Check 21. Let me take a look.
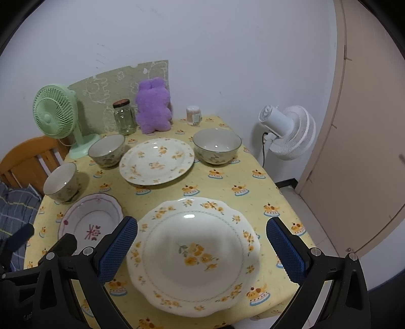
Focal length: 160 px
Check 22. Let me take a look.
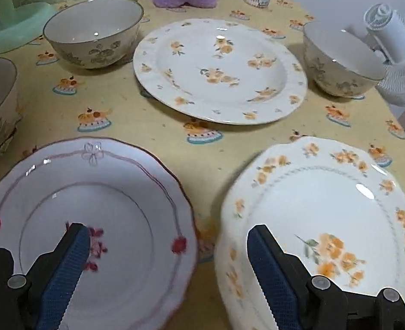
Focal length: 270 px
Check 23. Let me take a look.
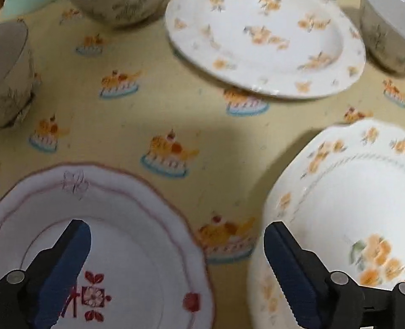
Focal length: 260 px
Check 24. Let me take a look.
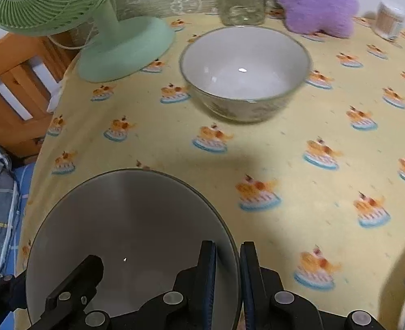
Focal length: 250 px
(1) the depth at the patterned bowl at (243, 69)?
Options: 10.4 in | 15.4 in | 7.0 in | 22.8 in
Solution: 10.4 in
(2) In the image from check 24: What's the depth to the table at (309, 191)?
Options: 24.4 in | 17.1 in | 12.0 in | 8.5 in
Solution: 8.5 in
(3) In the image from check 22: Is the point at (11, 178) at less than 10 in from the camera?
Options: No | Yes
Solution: Yes
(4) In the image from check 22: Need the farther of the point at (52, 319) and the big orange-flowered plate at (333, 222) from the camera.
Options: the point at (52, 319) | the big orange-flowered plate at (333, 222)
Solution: the big orange-flowered plate at (333, 222)
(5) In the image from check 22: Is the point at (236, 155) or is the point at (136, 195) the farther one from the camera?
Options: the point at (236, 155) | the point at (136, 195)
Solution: the point at (236, 155)
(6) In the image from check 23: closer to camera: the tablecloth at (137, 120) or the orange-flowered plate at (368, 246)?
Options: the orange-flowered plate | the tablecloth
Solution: the orange-flowered plate
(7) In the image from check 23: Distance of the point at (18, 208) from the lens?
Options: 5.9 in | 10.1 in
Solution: 5.9 in
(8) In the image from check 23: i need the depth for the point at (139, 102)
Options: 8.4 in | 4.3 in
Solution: 8.4 in
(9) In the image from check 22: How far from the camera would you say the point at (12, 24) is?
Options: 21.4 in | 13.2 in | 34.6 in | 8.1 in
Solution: 13.2 in
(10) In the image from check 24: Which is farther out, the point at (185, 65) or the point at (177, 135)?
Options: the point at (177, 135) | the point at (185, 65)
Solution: the point at (177, 135)
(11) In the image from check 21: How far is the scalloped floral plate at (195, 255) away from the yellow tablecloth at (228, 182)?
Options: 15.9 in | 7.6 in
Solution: 7.6 in
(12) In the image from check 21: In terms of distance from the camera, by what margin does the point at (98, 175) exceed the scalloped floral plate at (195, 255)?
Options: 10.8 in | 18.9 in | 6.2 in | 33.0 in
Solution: 6.2 in
